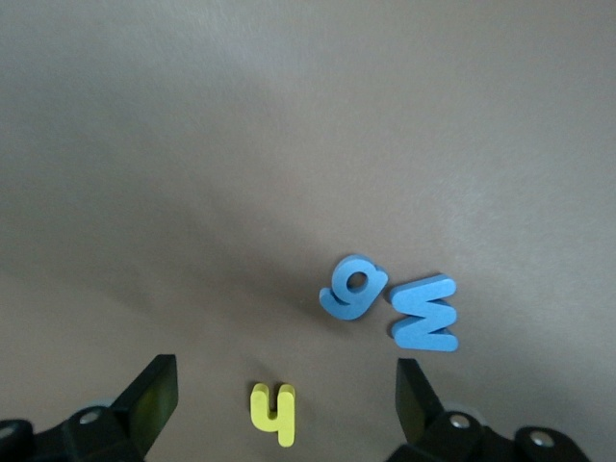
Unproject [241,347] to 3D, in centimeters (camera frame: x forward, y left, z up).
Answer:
(19.9, 3.7, -6.0)

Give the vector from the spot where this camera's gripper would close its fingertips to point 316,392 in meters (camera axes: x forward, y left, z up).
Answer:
(0.038, -0.013, -0.023)

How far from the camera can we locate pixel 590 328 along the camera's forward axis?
190 mm

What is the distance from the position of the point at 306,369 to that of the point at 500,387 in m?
0.10

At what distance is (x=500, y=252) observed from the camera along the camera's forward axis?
0.18 metres

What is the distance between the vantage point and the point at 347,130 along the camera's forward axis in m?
0.18

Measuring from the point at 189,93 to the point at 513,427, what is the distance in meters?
0.24

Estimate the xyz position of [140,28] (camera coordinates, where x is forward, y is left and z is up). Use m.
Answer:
(0.171, 0.079, 0.096)

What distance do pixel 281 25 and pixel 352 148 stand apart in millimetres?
64

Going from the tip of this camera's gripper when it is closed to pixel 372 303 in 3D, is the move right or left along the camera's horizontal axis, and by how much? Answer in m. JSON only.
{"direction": "right", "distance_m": 0.042}

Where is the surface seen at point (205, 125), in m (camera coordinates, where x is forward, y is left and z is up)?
(0.178, 0.050, 0.052)

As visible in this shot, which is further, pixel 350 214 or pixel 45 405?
pixel 45 405

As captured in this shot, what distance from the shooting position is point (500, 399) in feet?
0.65

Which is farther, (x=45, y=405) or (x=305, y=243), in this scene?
(x=45, y=405)

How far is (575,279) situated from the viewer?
0.610 ft

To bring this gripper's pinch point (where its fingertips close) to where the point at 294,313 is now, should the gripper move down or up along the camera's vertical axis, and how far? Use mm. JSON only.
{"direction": "up", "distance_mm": 22}

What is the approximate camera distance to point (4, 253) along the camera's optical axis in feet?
0.64

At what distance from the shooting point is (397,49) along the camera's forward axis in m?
0.17

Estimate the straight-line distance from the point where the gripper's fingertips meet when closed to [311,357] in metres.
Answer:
0.04

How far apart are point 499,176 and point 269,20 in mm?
129

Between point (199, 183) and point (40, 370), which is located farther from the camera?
point (40, 370)

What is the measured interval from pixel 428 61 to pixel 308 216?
90 millimetres

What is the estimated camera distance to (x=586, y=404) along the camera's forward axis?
19.8 centimetres

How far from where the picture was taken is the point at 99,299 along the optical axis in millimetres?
196

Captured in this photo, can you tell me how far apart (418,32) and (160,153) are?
13.3 cm
